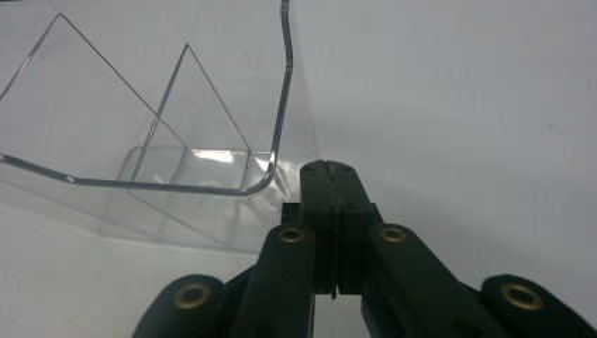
pixel 575,37 depth (from camera)	18.2 centimeters.
pixel 541,197 depth (from camera)	14.5 centimeters.
pixel 23,197 depth (from camera)	20.1 centimeters.
pixel 407,185 depth (from camera)	16.0 centimeters.
pixel 552,286 depth (from camera)	12.9 centimeters.
